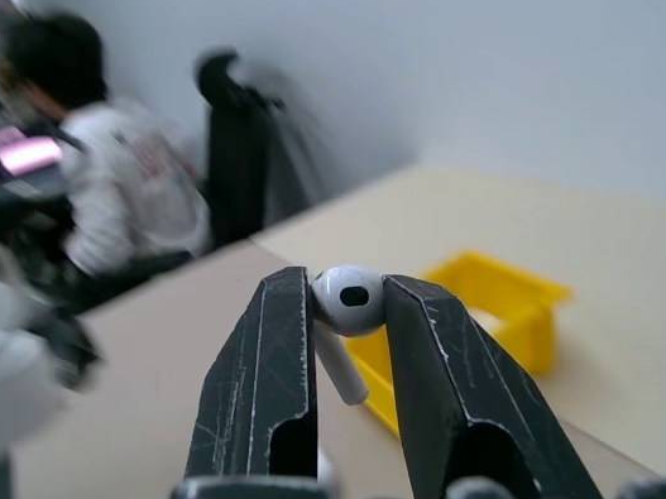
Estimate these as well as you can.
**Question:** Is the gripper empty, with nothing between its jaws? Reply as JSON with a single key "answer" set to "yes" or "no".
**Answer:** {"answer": "no"}

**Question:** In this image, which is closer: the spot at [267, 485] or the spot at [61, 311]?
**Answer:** the spot at [267, 485]

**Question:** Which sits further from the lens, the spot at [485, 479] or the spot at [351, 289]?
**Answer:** the spot at [351, 289]

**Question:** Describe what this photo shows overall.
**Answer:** A gripper's two jaws hold a small object with a pale rounded end above a light-coloured surface, with an open plastic bin just behind it. In the blurry background on the left, a person with dark hair sits facing away from the camera, near a plain wall.

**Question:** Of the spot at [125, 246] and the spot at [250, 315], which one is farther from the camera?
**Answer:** the spot at [125, 246]

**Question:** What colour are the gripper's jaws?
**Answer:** The gripper's jaws are black.

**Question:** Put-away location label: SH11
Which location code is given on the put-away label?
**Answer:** The put-away location code is SH11.

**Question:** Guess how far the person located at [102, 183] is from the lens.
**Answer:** 38.9 in

